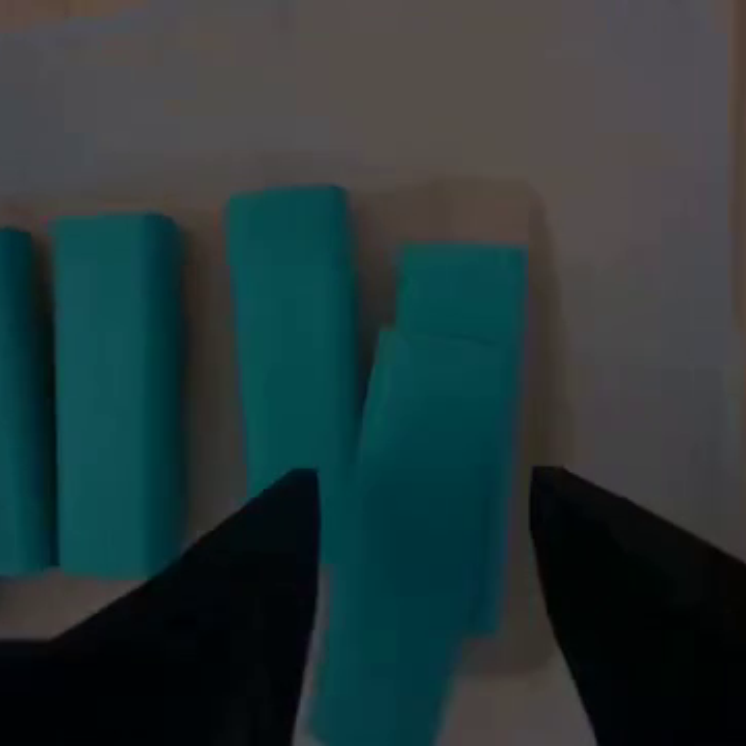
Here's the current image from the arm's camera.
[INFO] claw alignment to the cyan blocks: left by 0.06 m and up by 0.01 m
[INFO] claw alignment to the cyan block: left by 0.00 m and down by 0.01 m
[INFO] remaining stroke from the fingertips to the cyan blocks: 0.03 m
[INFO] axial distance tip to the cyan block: 0.01 m
